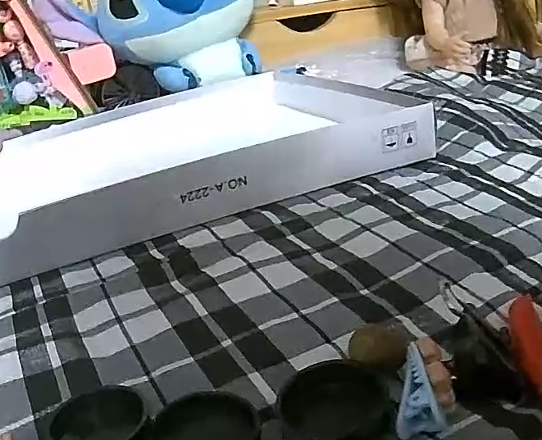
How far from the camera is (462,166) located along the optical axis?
360 millimetres

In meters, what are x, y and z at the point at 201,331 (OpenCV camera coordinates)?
(-0.027, 0.043, 0.231)

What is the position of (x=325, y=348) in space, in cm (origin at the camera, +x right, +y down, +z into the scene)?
(2.0, 4.5, 21.2)

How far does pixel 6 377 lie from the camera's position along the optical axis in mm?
212

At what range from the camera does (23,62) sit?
1.607ft

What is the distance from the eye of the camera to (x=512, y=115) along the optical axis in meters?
0.451

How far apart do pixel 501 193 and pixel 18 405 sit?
0.860 feet

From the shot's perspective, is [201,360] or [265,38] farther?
[265,38]

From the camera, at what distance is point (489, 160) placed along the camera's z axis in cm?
36.4

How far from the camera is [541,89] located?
49.7 cm

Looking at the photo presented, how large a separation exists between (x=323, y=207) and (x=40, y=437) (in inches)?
7.67

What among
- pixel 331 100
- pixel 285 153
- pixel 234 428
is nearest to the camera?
pixel 234 428

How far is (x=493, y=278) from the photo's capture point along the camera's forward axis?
242 mm

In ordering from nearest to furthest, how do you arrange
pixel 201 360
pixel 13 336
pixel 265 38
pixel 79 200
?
pixel 201 360 < pixel 13 336 < pixel 79 200 < pixel 265 38

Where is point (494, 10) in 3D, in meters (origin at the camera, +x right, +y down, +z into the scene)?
(0.265, -0.250, 0.659)

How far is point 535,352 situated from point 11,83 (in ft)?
1.512

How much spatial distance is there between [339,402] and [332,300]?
67mm

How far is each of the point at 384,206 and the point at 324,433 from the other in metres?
0.172

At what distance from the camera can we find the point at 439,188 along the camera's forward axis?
334mm

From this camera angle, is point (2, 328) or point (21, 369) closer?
point (21, 369)

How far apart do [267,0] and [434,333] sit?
556 millimetres

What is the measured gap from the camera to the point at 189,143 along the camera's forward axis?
47.1 cm

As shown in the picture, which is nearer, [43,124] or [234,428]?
[234,428]
